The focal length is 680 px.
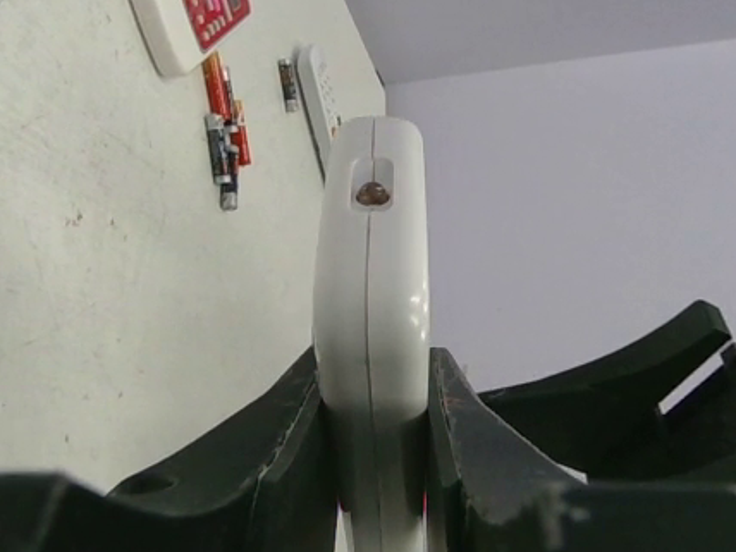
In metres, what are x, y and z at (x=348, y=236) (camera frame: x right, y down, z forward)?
(-0.003, -0.006, 0.101)

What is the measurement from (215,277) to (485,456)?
354mm

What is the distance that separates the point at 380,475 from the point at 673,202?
87.7 cm

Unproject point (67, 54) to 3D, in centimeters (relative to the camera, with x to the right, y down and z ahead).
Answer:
(-13.1, -9.7, 30.1)

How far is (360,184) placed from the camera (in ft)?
0.353

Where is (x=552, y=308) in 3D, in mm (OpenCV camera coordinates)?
(245, 43, 885)

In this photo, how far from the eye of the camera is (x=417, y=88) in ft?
3.384

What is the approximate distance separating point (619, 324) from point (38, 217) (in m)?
0.744

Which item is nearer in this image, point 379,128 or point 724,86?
point 379,128

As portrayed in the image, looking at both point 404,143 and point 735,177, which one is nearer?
point 404,143

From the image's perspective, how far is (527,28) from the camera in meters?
0.896

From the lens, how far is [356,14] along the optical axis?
880 mm

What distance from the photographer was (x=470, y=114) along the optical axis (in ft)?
3.269

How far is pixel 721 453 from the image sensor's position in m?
0.247

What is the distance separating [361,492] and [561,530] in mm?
87

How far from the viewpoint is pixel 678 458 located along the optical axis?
0.265 meters

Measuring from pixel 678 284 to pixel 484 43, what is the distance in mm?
418

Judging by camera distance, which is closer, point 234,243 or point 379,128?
point 379,128

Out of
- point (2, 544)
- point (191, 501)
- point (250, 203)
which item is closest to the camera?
point (2, 544)

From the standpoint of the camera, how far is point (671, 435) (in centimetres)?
27.4

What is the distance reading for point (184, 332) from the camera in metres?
0.378

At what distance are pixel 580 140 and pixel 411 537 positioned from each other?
0.894 meters

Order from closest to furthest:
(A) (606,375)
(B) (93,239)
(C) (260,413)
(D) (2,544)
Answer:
(D) (2,544)
(C) (260,413)
(A) (606,375)
(B) (93,239)
